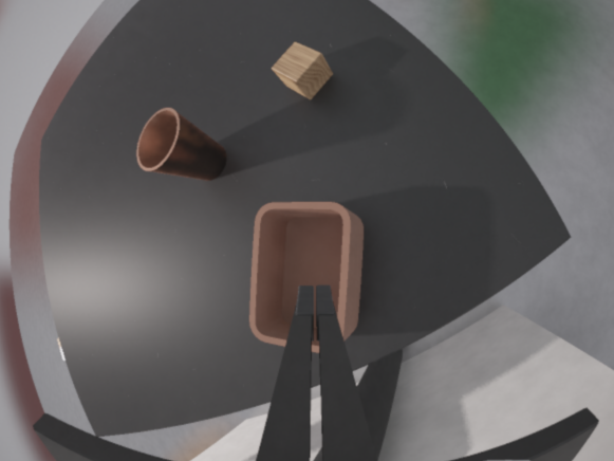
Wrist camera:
**In this image, is the point at column 115, row 340 over 190 millimeters away from the camera? (yes/no)**
Yes

**In this image, is the block at column 302, row 70 over 200 millimeters away from the camera? (yes/no)**
Yes

**In this image, is the bin at column 303, row 262 over 100 millimeters away from the camera? (yes/no)**
Yes

**In this image, is the cup at column 185, row 151 over 700 millimeters away from the camera? (yes/no)**
No

**In this image, is the point at column 480, row 225 over 110 millimeters away from the camera? (yes/no)**
Yes

**In this image, is the point at column 205, row 379 over 800 millimeters away from the camera? (yes/no)**
No

**Estimate the true distance between the block at column 302, row 70 and the cup at column 185, row 151. I need it in millimeters.**
It comes to 153 millimeters.

